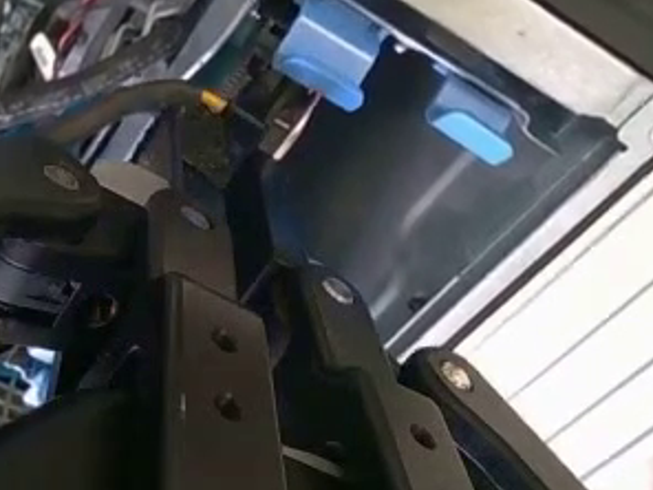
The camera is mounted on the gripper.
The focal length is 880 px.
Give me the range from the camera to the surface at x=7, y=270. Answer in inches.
4.0 inches.
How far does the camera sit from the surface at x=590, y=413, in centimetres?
47.4 centimetres.
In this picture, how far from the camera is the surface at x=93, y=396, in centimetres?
8.7 centimetres.
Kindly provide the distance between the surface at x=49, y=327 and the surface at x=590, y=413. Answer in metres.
0.407 metres.
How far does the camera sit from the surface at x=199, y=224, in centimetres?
12.0 centimetres.
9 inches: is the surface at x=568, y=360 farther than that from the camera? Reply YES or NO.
YES.
